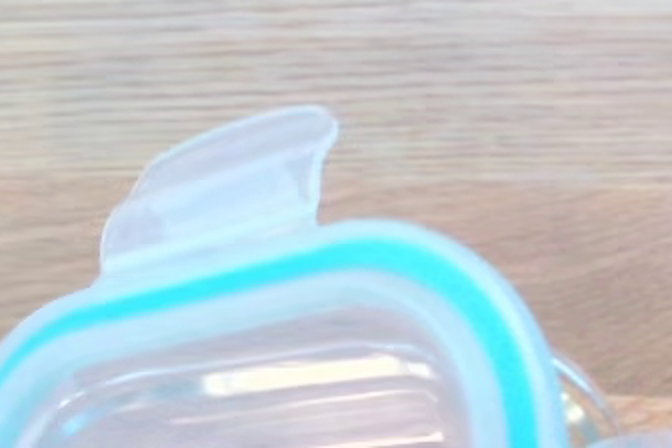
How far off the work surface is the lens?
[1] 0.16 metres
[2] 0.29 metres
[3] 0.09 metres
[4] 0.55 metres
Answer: [2] 0.29 metres
